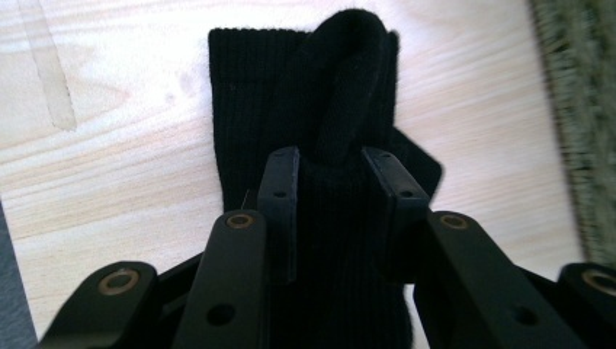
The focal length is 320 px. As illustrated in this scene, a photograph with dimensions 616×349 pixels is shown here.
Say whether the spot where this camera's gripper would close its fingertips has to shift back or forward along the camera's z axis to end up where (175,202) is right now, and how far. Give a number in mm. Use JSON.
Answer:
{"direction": "forward", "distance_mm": 22}

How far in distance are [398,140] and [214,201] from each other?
0.080 metres

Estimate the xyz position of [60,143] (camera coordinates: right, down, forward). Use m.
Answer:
(-0.103, -0.013, 0.130)

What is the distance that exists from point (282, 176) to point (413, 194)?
3.6 centimetres

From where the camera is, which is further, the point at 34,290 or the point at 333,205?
the point at 34,290

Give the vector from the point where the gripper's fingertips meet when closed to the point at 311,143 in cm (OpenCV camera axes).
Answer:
(-0.9, -1.3, 0.1)

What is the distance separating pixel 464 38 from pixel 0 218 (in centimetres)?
21.1

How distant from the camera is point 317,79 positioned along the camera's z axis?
4.34 inches

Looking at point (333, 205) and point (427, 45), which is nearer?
point (333, 205)

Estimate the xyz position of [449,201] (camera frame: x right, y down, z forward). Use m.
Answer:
(0.063, 0.012, 0.140)

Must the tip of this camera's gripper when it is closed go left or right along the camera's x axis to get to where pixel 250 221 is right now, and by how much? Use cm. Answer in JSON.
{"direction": "left", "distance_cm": 2.3}

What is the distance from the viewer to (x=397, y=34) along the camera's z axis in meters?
0.134

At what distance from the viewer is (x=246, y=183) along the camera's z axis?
0.120 meters

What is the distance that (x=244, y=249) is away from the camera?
63mm

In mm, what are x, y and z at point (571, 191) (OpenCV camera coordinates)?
(119, 7, 141)

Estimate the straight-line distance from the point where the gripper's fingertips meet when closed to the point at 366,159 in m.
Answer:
0.015

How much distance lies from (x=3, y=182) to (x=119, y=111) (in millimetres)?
55

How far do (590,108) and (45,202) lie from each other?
8.86 inches

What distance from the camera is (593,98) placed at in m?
0.123

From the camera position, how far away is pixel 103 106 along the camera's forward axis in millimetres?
131

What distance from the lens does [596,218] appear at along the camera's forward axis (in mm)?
133

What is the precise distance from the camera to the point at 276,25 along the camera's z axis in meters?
0.131

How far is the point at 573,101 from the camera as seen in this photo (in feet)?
0.429

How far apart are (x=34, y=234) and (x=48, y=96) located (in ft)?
0.189
